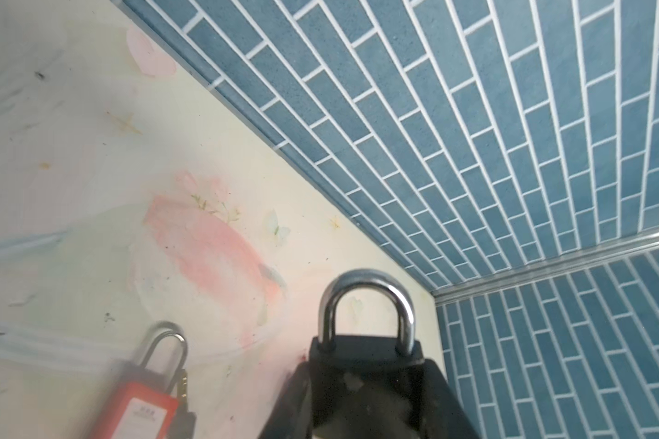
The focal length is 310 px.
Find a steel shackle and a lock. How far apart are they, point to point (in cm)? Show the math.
Steel shackle: pixel (364, 278), depth ≈ 8.3 cm
Lock: pixel (364, 370), depth ≈ 8.1 cm
Offset across the image ≈ 2.2 cm
Depth offset = 8.3 - 8.1 = 0.2 cm
Distance = √(offset across the image² + depth offset²) = √(2.2² + 0.2²) = 2.2 cm
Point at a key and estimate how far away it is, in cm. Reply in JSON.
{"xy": [187, 424], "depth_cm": 24.7}
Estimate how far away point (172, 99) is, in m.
0.344
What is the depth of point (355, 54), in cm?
40.2
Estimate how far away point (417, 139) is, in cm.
50.3
